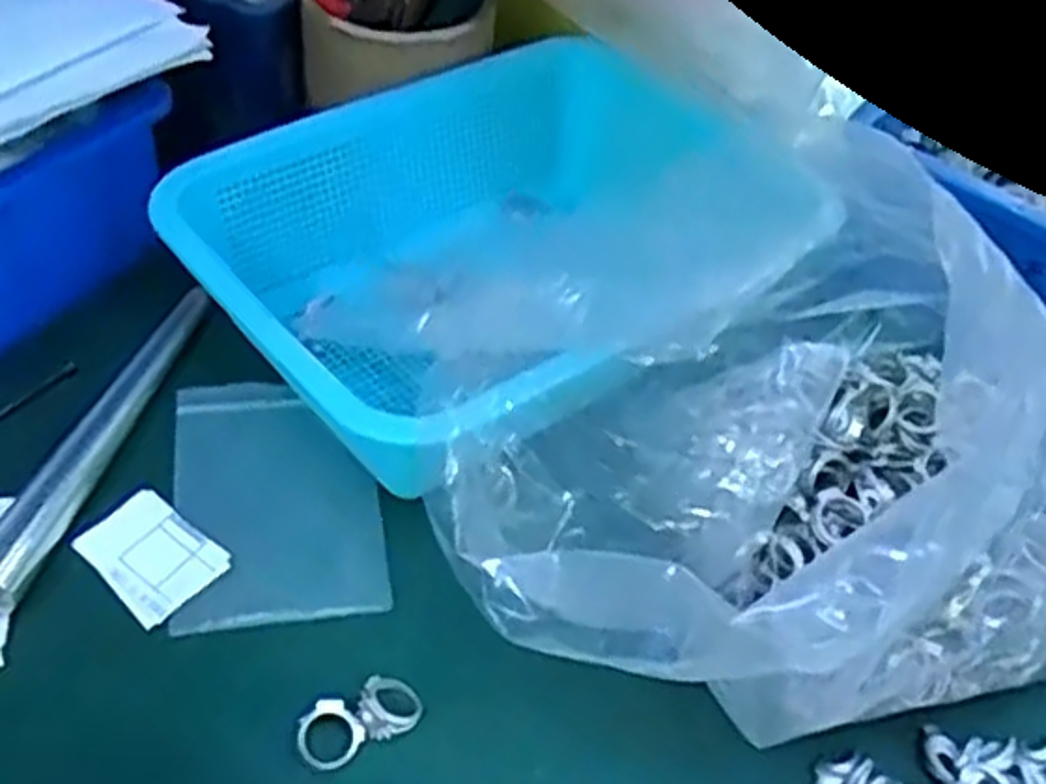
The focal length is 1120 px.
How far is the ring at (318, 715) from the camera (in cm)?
37.7
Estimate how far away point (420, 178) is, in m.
0.466
